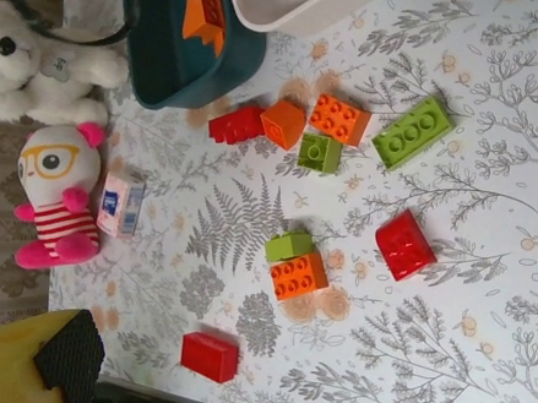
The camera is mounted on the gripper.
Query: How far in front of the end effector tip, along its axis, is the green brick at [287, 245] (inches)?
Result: 10.9 inches or so.
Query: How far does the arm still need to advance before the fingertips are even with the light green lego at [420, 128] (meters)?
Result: Around 0.280 meters forward.
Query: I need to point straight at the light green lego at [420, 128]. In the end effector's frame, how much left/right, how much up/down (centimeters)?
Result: The gripper should go 8.3 centimeters to the right and 7.6 centimeters down.
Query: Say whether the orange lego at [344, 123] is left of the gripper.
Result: No
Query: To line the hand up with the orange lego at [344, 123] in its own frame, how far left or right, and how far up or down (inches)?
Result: Aligning the claw with the orange lego at [344, 123] in the gripper's own frame takes 1.0 inches to the right and 3.4 inches down.
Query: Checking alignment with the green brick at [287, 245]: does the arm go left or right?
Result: Left, I think.
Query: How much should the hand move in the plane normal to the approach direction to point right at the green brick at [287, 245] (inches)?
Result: To line the gripper up with the green brick at [287, 245] in its own frame, it should move 1.0 inches to the left and 7.3 inches down.
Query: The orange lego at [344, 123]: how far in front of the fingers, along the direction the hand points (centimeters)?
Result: 31.5 centimeters more.
